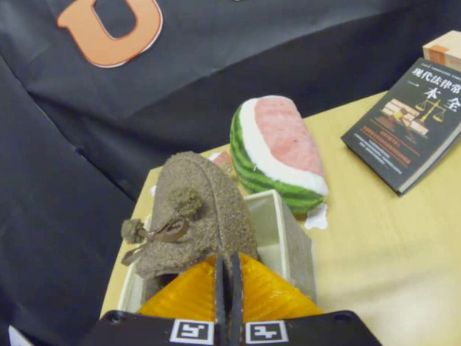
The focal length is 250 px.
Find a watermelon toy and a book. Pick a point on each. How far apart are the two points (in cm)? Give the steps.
Watermelon toy: at (273, 147), depth ≈ 38.3 cm
Book: at (403, 135), depth ≈ 35.6 cm
Difference across the image ≈ 22.9 cm
Depth difference = 38.3 - 35.6 = 2.7 cm
Total distance = √(difference across the image² + depth difference²) = √(22.9² + 2.7²) = 23.1 cm
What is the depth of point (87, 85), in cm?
63.7
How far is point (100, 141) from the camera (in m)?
0.753
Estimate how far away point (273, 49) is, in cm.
58.9
